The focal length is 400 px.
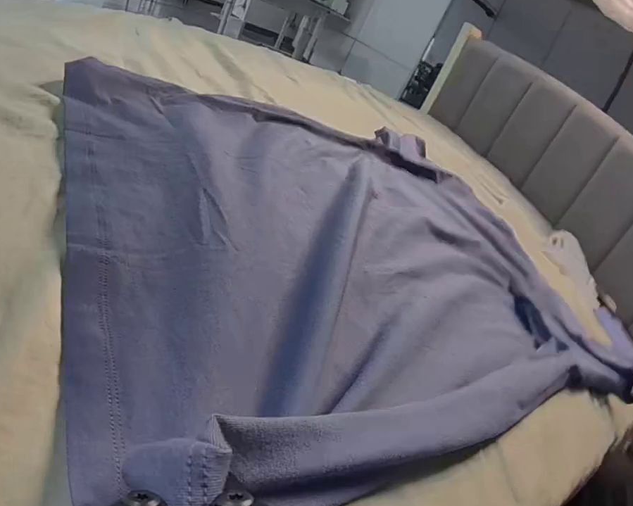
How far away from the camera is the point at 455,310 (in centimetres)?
31.3

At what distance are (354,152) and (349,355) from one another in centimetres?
33.8

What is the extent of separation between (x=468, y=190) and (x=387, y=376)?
500 millimetres

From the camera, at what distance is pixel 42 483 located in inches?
3.71

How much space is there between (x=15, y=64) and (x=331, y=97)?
0.60 metres

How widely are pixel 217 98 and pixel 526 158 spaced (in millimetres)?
1013

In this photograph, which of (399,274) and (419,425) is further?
(399,274)

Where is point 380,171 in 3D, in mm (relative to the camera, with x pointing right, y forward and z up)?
(82, 495, 100)

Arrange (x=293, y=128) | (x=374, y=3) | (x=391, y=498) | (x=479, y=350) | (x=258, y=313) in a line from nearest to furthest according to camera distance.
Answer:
(x=391, y=498) → (x=258, y=313) → (x=479, y=350) → (x=293, y=128) → (x=374, y=3)

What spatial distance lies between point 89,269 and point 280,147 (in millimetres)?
257

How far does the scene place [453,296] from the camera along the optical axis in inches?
12.92

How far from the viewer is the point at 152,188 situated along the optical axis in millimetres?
239

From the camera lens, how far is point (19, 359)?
120 mm

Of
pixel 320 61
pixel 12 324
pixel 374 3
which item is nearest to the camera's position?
pixel 12 324

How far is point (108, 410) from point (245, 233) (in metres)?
0.14

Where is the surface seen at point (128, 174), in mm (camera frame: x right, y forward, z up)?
(-119, 239, 54)

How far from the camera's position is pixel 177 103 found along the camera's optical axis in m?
0.36

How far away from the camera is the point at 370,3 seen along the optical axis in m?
3.40

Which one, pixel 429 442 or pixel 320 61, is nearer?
pixel 429 442

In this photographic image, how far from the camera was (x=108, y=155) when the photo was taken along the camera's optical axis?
0.804 ft

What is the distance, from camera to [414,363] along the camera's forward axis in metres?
0.24

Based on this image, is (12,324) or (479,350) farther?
(479,350)

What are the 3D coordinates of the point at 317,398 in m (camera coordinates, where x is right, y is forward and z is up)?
(0.003, 0.182, -0.068)
